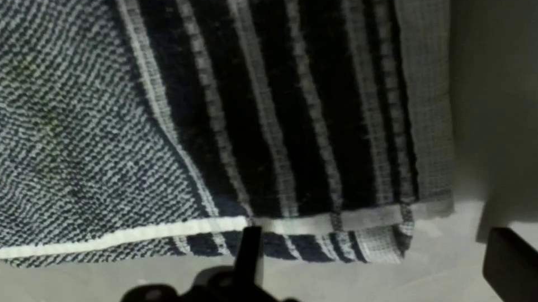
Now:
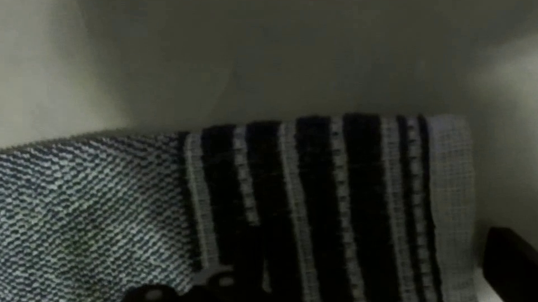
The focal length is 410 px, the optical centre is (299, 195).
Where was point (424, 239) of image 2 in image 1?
[388, 50]
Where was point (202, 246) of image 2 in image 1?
[142, 67]
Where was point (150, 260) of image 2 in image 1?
[94, 85]
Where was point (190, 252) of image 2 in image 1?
[132, 75]
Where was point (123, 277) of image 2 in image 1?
[75, 103]
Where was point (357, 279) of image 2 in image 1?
[313, 100]
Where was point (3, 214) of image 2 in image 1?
out of view
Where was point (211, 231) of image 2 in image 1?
[149, 49]
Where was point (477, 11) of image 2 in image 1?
out of view
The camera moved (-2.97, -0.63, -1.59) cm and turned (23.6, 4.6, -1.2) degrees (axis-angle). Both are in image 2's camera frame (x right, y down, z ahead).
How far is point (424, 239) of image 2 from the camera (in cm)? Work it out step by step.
Match in image 1: (388, 50)
Lens distortion: small
With the camera's turn undone = (388, 50) rotated by (-23.6, -4.6, 1.2) degrees = (351, 227)
Parallax in x = 351 - 424 = -73 px
Pixels from centre = 351 - 299 = 52 px
Depth = (focal length * move right - pixels from centre * move ahead) / parallax = (410 * (-2.97) - 52 * (-1.59)) / (-73) = (-1217.7 - (-82.68)) / (-73) = -1135.02 / (-73) = 15.5 cm
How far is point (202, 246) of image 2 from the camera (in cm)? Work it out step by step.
Match in image 1: (142, 67)
Lens distortion: small
With the camera's turn undone = (142, 67) rotated by (-23.6, -4.6, 1.2) degrees = (111, 235)
Parallax in x = 111 - 202 = -91 px
Pixels from centre = 111 - 299 = -188 px
Depth = (focal length * move right - pixels from centre * move ahead) / parallax = (410 * (-2.97) - (-188) * (-1.59)) / (-91) = (-1217.7 - 298.92) / (-91) = -1516.62 / (-91) = 16.7 cm
